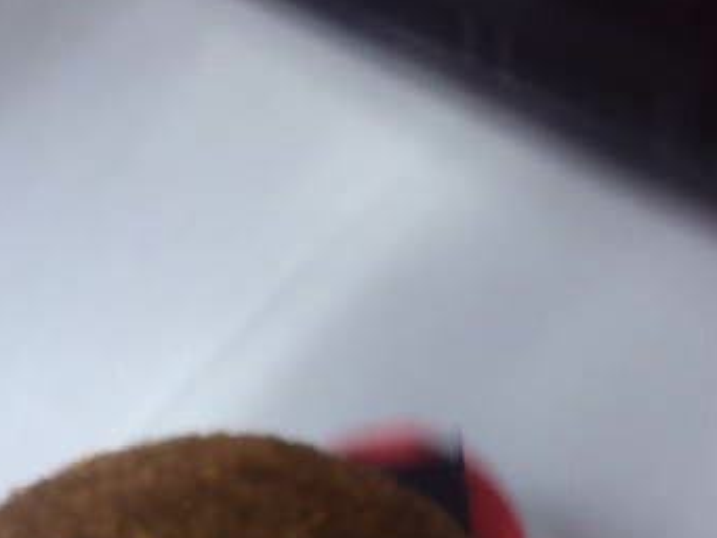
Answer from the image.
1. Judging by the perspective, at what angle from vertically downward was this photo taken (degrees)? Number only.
24
